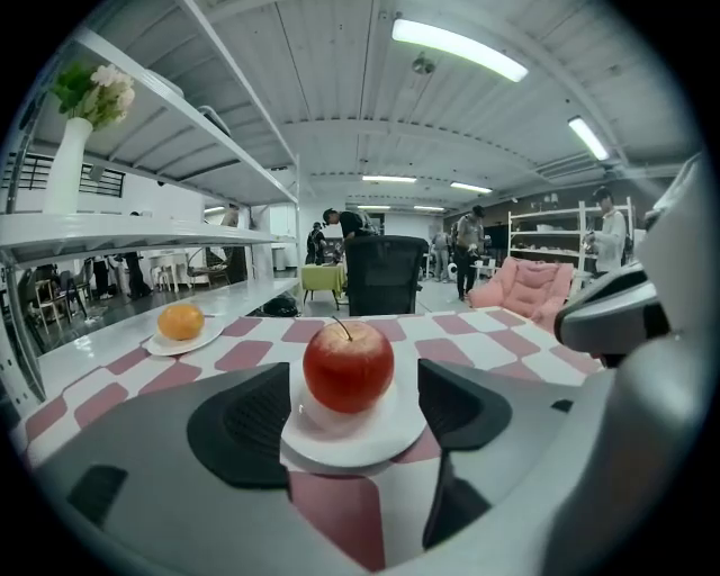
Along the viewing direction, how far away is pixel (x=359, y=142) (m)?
About 2.594 m.
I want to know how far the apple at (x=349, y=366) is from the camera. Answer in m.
About 0.116 m.
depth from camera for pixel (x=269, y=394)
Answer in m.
About 0.061 m.
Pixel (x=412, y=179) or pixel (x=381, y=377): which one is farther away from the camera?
Pixel (x=412, y=179).
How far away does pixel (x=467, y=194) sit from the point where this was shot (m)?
About 4.521 m.
